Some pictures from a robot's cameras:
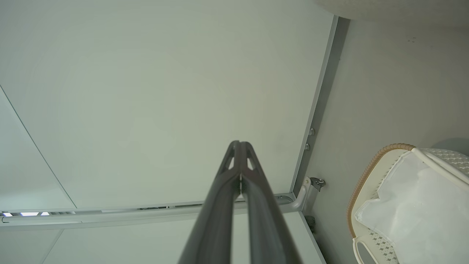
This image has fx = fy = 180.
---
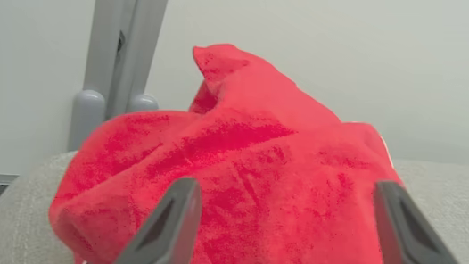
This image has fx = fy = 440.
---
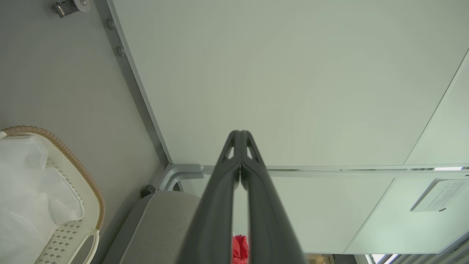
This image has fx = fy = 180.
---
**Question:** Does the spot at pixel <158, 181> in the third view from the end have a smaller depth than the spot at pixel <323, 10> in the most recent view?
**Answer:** nope

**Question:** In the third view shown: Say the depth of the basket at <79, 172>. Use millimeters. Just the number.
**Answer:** 342

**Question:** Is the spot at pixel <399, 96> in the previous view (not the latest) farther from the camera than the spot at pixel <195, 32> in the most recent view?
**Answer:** yep

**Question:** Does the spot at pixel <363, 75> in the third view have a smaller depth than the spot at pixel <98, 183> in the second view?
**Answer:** nope

